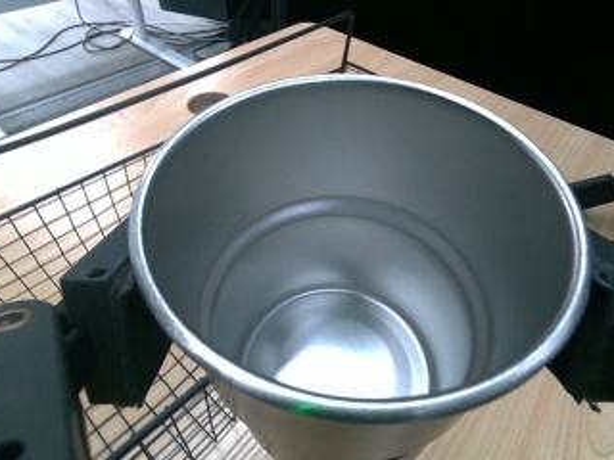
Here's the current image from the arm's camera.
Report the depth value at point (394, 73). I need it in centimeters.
It's about 50.3 centimeters away.
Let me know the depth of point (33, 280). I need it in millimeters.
Roughly 281 millimeters from the viewpoint.
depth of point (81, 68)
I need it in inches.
About 68.6 inches.
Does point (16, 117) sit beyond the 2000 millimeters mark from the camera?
No.
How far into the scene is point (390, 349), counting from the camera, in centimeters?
Roughly 12.2 centimeters.
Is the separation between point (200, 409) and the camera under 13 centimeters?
No.
